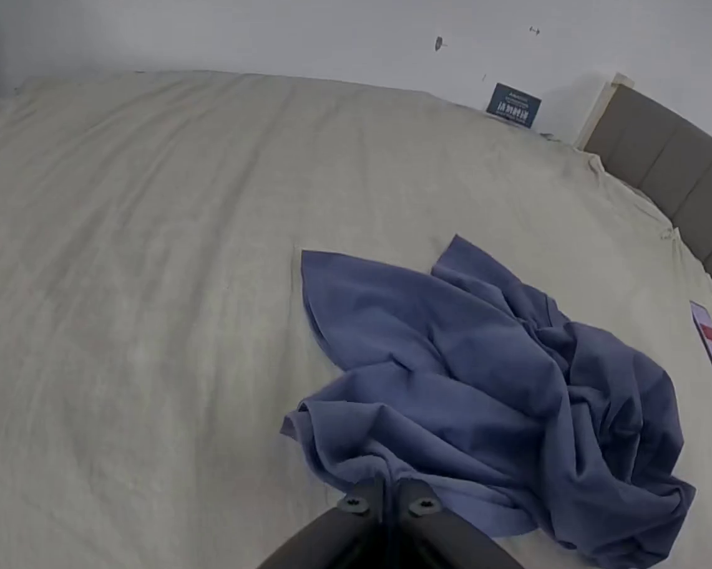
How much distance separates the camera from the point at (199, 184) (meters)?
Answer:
0.38
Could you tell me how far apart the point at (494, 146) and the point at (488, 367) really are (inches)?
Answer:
25
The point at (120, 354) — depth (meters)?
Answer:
0.22
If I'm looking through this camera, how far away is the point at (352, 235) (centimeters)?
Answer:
36
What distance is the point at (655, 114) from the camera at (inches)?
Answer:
27
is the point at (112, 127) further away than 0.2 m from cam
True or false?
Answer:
true
